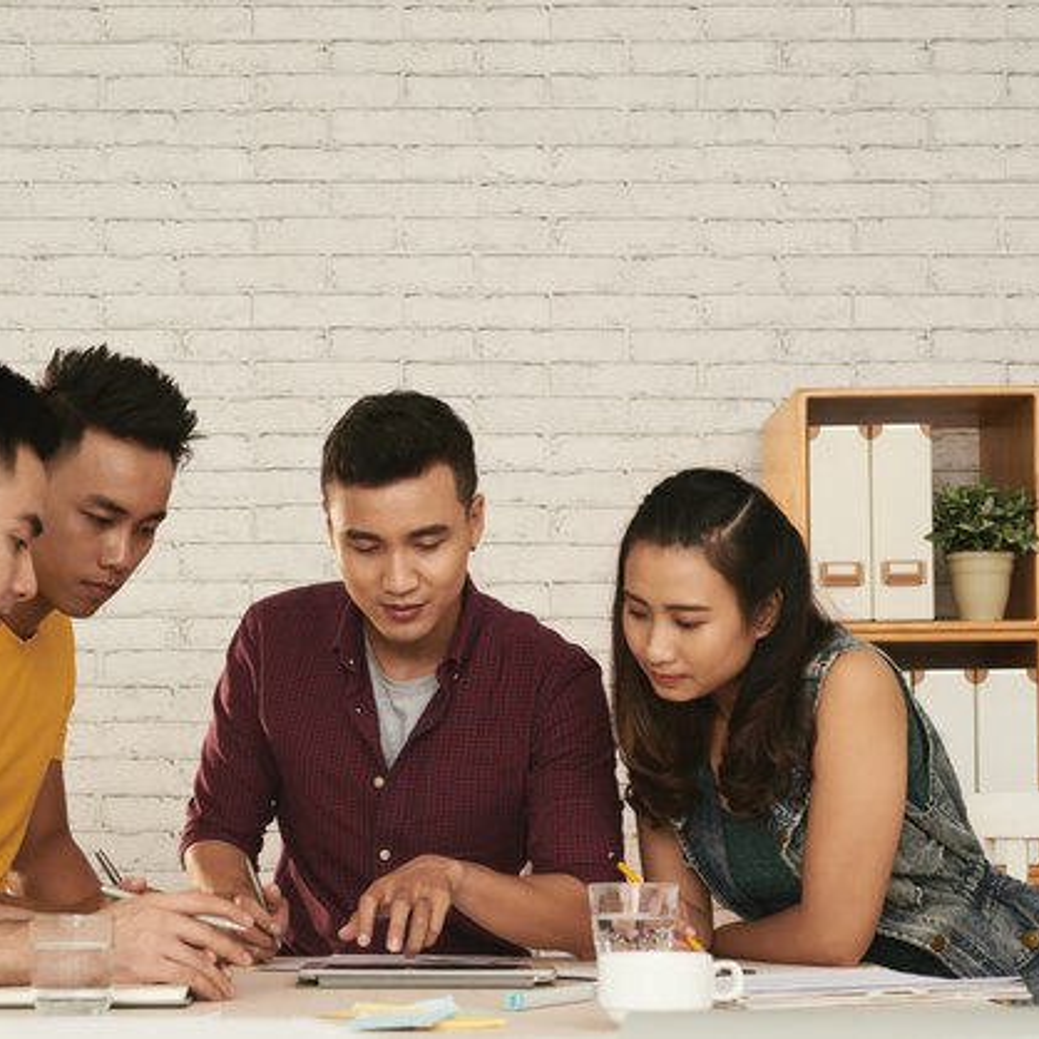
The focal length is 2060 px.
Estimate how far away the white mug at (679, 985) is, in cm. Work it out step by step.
Edges: (596, 987), (744, 984)
Real span parallel to the image plane ~ 11.5 cm
Span in the image = sqrt((744 - 596)**2 + (987 - 984)**2) = 148 px
Depth = focal length * real span / span in the image = 2060 * 11.5 / 148 = 160.1 cm
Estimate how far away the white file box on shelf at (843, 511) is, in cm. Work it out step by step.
Edges: (838, 426), (840, 621)
Real span parallel to the image plane ~ 33.9 cm
Span in the image = sqrt((840 - 838)**2 + (621 - 426)**2) = 195 px
Depth = focal length * real span / span in the image = 2060 * 33.9 / 195 = 358.1 cm
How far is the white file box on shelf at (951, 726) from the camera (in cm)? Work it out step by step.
Edges: (914, 671), (976, 791)
Real span parallel to the image plane ~ 23.6 cm
Span in the image = sqrt((976 - 914)**2 + (791 - 671)**2) = 135 px
Depth = focal length * real span / span in the image = 2060 * 23.6 / 135 = 360.1 cm
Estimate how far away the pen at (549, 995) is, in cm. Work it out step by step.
Edges: (502, 1003), (595, 993)
Real span parallel to the image plane ~ 7.8 cm
Span in the image = sqrt((595 - 502)**2 + (1003 - 993)**2) = 94 px
Depth = focal length * real span / span in the image = 2060 * 7.8 / 94 = 170.9 cm
